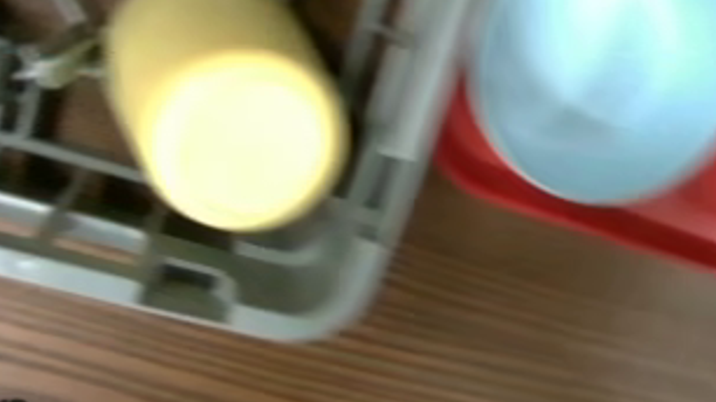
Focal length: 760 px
closer to camera: the spot at (284, 314) or the spot at (520, 54)?
Answer: The spot at (284, 314).
Range to the spot at (490, 276)?
Answer: Approximately 14.4 inches.
Could you tell me how far apart the spot at (363, 363) and the spot at (586, 120) really are?
Answer: Approximately 6.2 inches.
In this picture, how far from the camera is the spot at (200, 358)?
Answer: Approximately 14.2 inches.
Give me the range from the camera to the spot at (586, 120).
Answer: Approximately 13.4 inches.
Tell me the distance from the viewpoint to the spot at (656, 267).
Answer: Approximately 14.9 inches.
At what distance from the camera does the spot at (363, 363) appear?
Answer: Approximately 14.7 inches.
